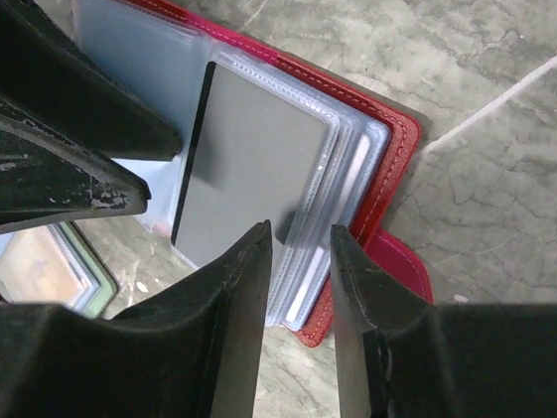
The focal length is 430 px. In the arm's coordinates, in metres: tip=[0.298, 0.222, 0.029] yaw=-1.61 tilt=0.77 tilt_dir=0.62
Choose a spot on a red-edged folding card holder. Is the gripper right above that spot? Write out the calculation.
Red-edged folding card holder: pixel (390, 254)
Going straight down, the gripper lands at: (306, 227)
Error right in the picture ≈ 0.027 m
Error up in the picture ≈ -0.008 m
Picture right, in the arm's axes = (cos(yaw), sin(yaw)) = (cos(-1.61), sin(-1.61)) = (-0.039, -0.999)
Picture up, in the arm's axes = (-sin(yaw), cos(yaw)) = (0.999, -0.039)
Move = error right · picture right + error up · picture up = 0.027 · (-0.039, -0.999) + (-0.008) · (0.999, -0.039) = (-0.009, -0.027) m
New position = tip + move = (0.298, 0.222) + (-0.009, -0.027) = (0.289, 0.195) m
Length of the move = √((-0.009)² + (-0.027)²) = 0.028 m
Lined up (within 0.02 m)? 0.028 ≥ 0.02, so no
